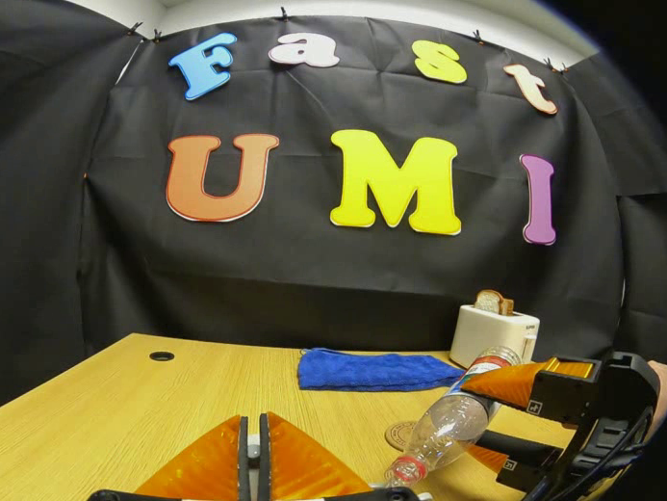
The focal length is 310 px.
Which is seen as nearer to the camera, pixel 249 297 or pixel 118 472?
pixel 118 472

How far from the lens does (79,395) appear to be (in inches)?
11.06

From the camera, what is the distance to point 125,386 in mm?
352

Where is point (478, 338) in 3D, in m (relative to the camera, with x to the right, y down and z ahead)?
(0.332, 0.199, 0.602)

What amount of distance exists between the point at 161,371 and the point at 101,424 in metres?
0.207

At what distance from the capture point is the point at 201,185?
73.9 cm

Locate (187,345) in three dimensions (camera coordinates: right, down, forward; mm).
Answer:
(-328, 243, 609)

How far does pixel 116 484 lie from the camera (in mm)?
147

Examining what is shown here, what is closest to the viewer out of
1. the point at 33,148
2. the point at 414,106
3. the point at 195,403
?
the point at 195,403

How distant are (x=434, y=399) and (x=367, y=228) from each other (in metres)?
0.452

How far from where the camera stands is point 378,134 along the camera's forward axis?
771 millimetres

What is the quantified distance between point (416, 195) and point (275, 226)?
363mm

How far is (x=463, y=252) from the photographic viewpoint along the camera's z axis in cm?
73.7

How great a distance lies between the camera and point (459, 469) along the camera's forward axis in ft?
0.842

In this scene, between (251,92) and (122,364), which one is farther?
(251,92)

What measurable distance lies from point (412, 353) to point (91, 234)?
943mm

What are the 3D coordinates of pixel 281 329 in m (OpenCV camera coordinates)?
(-0.121, 0.215, 0.702)

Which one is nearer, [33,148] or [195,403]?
[195,403]

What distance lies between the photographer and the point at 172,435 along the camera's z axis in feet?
0.867

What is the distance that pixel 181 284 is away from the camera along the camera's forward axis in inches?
27.12

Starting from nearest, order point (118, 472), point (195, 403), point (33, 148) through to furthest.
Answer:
point (118, 472), point (195, 403), point (33, 148)

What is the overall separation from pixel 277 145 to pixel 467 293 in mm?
647

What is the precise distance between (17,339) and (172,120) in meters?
0.830
